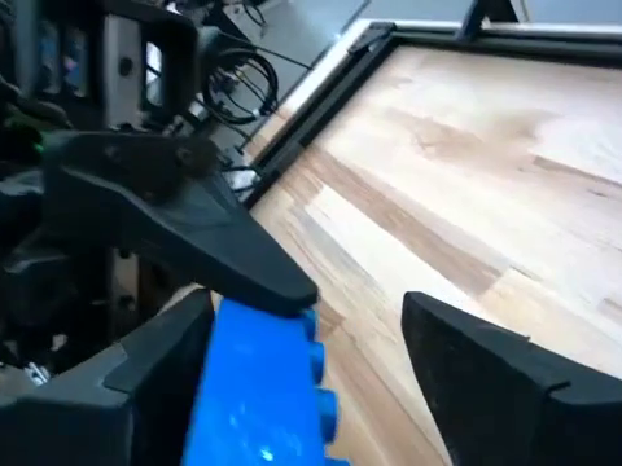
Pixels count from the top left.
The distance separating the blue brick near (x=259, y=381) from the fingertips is 41 mm.
